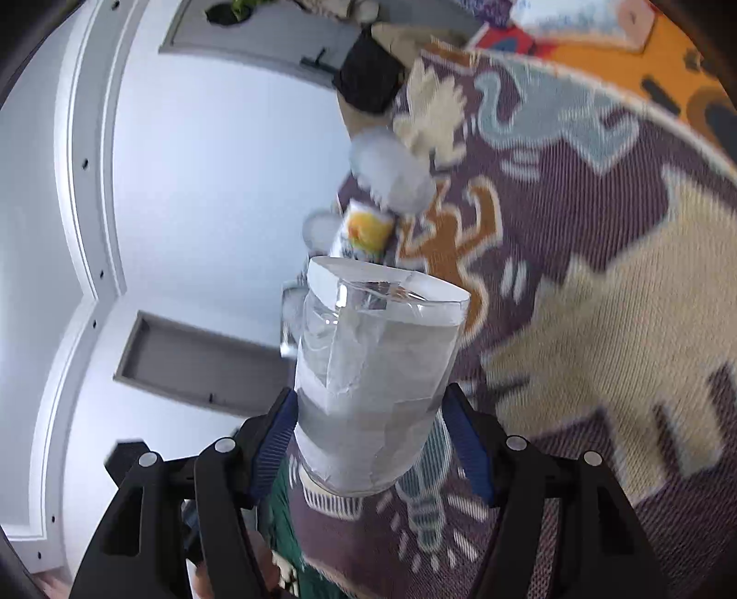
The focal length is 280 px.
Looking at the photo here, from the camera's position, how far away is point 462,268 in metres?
0.22

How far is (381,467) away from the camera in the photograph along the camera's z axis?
0.11 metres

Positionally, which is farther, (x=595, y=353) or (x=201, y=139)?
(x=201, y=139)

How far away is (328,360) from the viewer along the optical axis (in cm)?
9.9

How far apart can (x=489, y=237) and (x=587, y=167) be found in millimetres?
96

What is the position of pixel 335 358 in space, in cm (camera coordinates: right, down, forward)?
(-1.2, 1.5, 9.7)

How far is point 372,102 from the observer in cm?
76.7

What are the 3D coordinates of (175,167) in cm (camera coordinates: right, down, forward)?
(-136.4, -104.6, 145.5)

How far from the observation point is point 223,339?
8.915 ft

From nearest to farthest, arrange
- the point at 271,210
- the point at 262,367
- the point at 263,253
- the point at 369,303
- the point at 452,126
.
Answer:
the point at 369,303, the point at 452,126, the point at 271,210, the point at 263,253, the point at 262,367

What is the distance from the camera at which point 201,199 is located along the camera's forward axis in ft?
5.57

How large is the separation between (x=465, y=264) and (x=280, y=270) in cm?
228.9

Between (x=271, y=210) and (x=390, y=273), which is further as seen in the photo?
(x=271, y=210)

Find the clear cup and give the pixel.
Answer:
[373,383]

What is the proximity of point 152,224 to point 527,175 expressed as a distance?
2581 mm

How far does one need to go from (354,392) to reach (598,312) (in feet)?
0.41

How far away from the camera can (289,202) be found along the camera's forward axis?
6.019 feet

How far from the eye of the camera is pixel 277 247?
212.9cm
